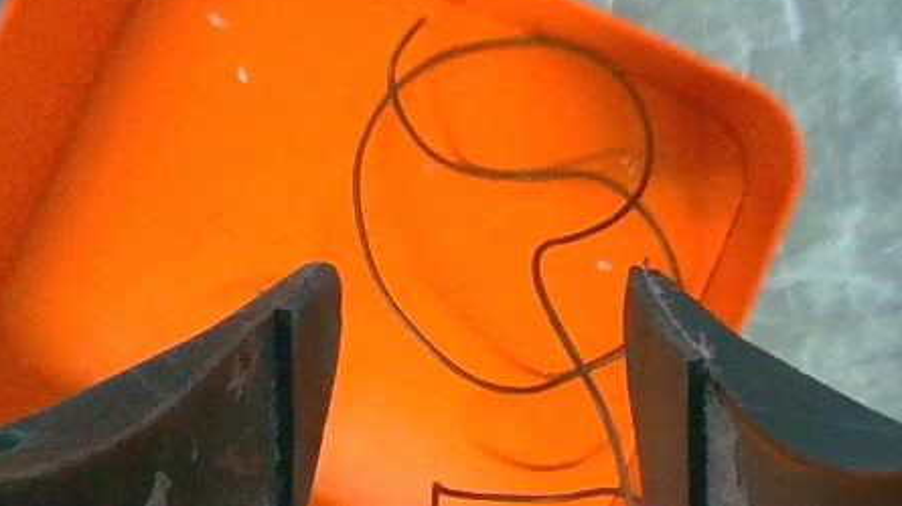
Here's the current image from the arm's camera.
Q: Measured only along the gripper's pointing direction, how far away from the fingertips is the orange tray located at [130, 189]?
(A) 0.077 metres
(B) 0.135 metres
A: A
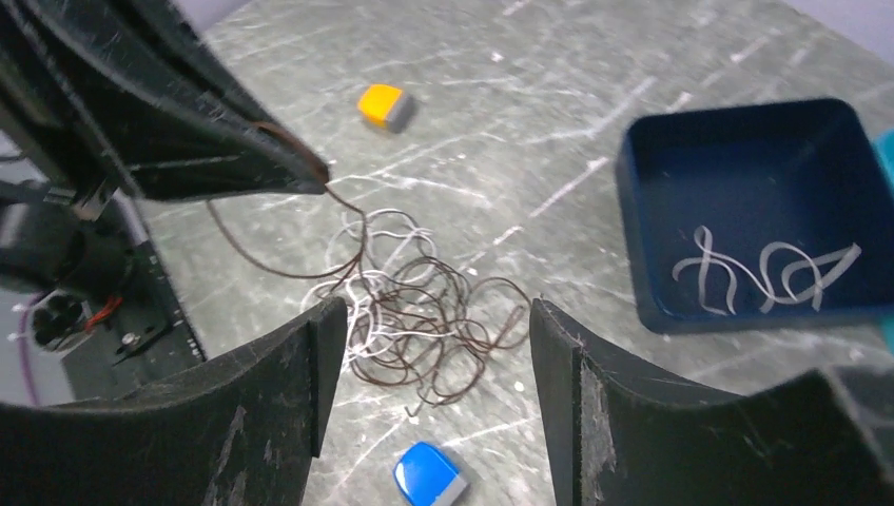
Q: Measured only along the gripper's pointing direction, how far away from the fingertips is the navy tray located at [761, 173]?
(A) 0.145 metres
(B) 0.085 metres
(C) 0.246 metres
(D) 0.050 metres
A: C
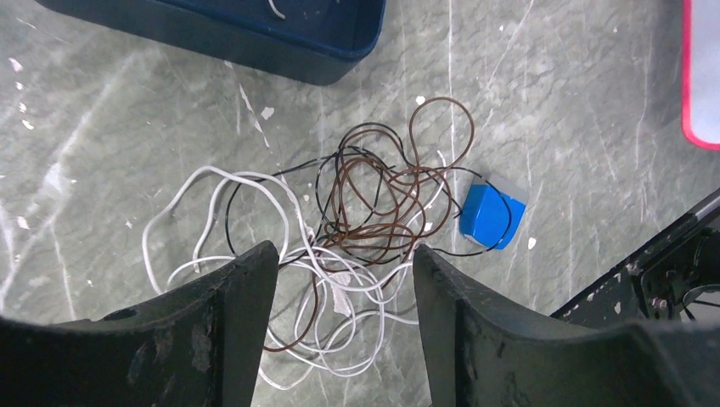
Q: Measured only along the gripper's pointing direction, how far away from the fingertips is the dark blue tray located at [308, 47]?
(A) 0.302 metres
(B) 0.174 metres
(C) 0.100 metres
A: C
